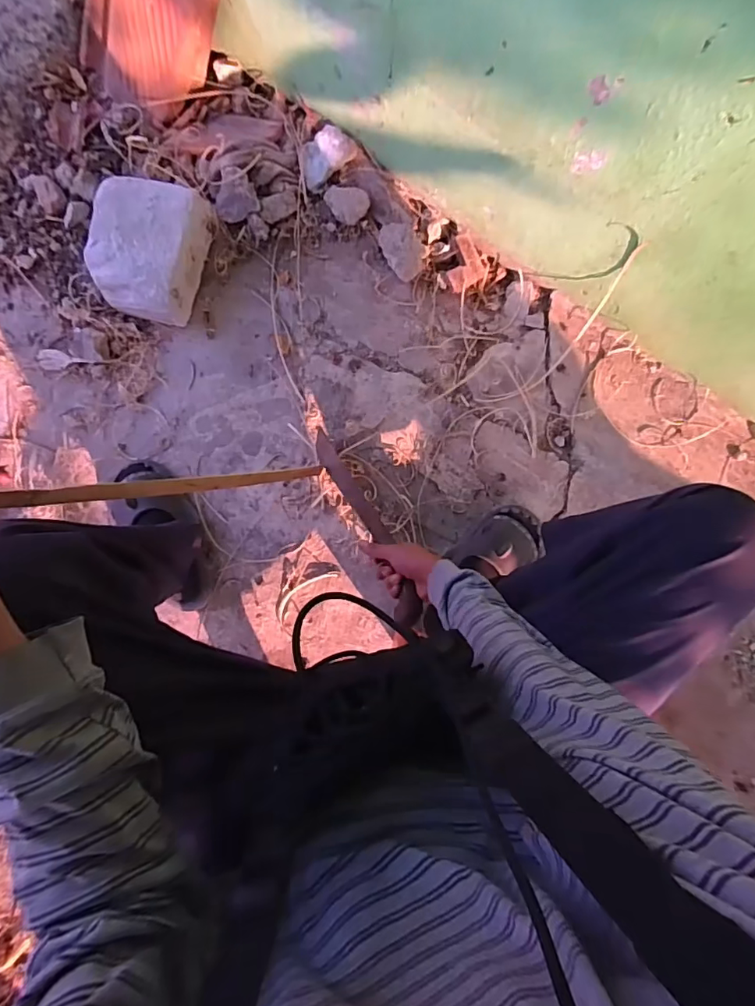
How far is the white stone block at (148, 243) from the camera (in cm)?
95.0
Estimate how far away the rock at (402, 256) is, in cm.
97.5
